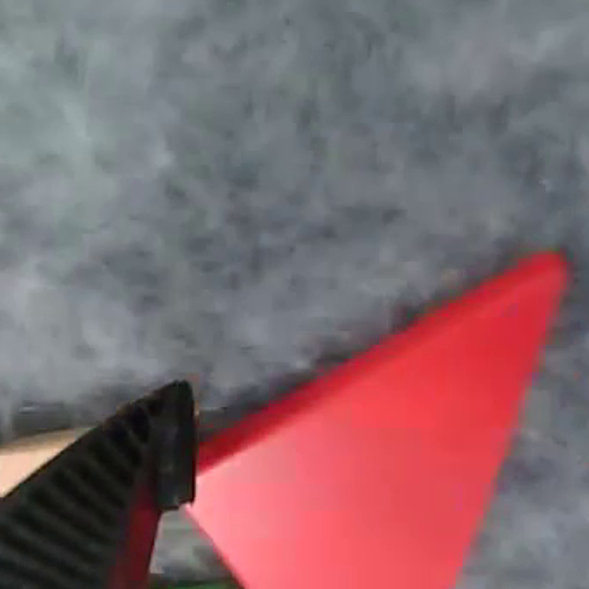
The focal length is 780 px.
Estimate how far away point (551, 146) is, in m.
0.112
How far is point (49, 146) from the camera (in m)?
0.118
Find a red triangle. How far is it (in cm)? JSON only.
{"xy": [380, 480], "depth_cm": 12.5}
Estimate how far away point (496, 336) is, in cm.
11.5
